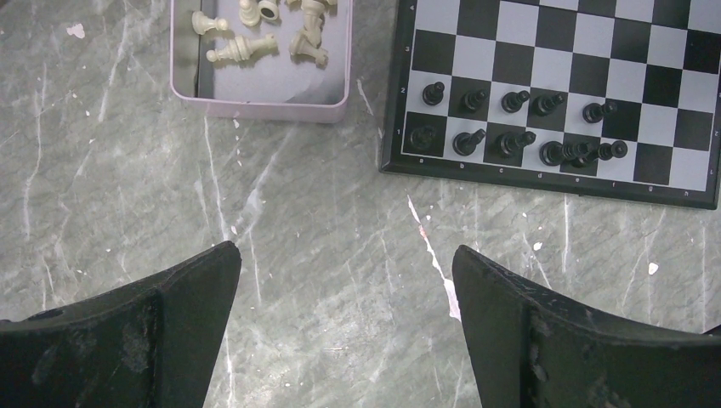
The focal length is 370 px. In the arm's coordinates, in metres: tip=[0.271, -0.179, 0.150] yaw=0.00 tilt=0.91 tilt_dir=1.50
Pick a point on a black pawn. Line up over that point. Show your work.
Black pawn: pixel (467, 140)
Where the gripper would land: (337, 231)
Offset right in the image ≈ 0.093 m
Offset up in the image ≈ 0.068 m
Image right, in the arm's axes = (cos(yaw), sin(yaw)) = (cos(0.00), sin(0.00)) = (1.000, 0.000)
Image up, in the arm's axes = (-sin(yaw), cos(yaw)) = (0.000, 1.000)
Move = offset right × image right + offset up × image up = 0.093 × (1.000, 0.000) + 0.068 × (0.000, 1.000) = (0.093, 0.068) m
Goal = tip + move = (0.271, -0.179) + (0.093, 0.068) = (0.364, -0.111) m
Length of the move = √(0.093² + 0.068²) = 0.115 m
Already lined up (within 0.02 m)? 0.115 ≥ 0.02, so no
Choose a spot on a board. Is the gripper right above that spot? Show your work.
Board: pixel (627, 53)
Where the gripper would land: (337, 231)
Offset right in the image ≈ 0.229 m
Offset up in the image ≈ 0.144 m
Image right, in the arm's axes = (cos(yaw), sin(yaw)) = (cos(0.00), sin(0.00)) = (1.000, 0.000)
Image up, in the arm's axes = (-sin(yaw), cos(yaw)) = (0.000, 1.000)
Move = offset right × image right + offset up × image up = 0.229 × (1.000, 0.000) + 0.144 × (0.000, 1.000) = (0.229, 0.144) m
Goal = tip + move = (0.271, -0.179) + (0.229, 0.144) = (0.500, -0.035) m
Length of the move = √(0.229² + 0.144²) = 0.271 m
Lined up (within 0.02 m)? 0.271 ≥ 0.02, so no
